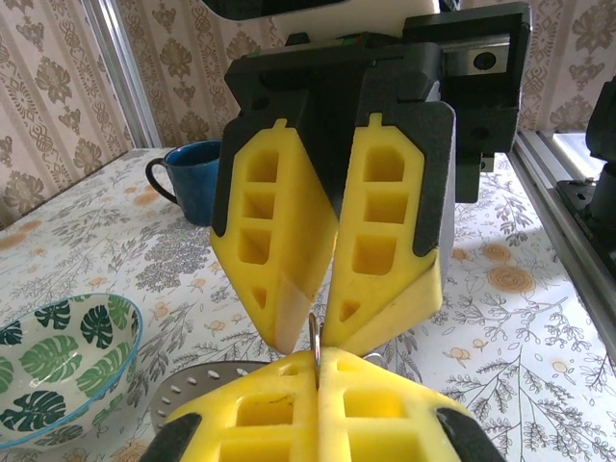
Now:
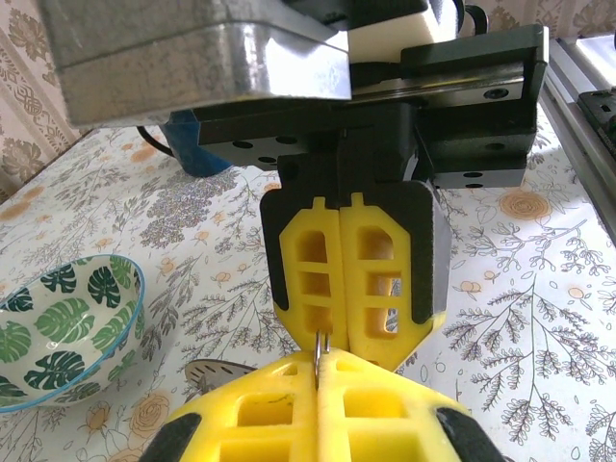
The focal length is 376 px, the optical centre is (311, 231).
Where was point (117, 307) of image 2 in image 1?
[107, 348]
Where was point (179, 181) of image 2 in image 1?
[179, 228]
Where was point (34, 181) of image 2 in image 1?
[32, 214]
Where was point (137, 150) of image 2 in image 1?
[139, 194]
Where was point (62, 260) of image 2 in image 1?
[52, 295]
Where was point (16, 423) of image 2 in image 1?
out of view
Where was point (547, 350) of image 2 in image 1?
[534, 422]
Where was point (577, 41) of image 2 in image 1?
[554, 135]
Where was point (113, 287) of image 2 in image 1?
[106, 327]
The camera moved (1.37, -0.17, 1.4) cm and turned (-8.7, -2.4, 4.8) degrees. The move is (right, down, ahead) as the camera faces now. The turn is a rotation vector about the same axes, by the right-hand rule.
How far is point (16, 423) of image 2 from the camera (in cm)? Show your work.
Match in image 1: out of view, so can't triangulate
Depth ≈ 26.2 cm
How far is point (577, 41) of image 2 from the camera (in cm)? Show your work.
Match in image 1: (554, 135)
Lens distortion: small
Without the rotation = (554, 135) rotated by (8.7, 2.4, -4.8) degrees = (580, 44)
Parallax in x = 580 − 577 = 3 px, too small to triangulate
Depth ≈ 54.7 cm
